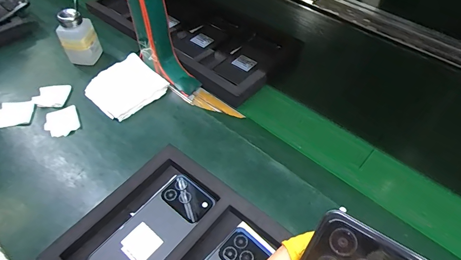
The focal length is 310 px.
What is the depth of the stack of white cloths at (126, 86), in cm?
57.6
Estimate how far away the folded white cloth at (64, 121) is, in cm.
53.0
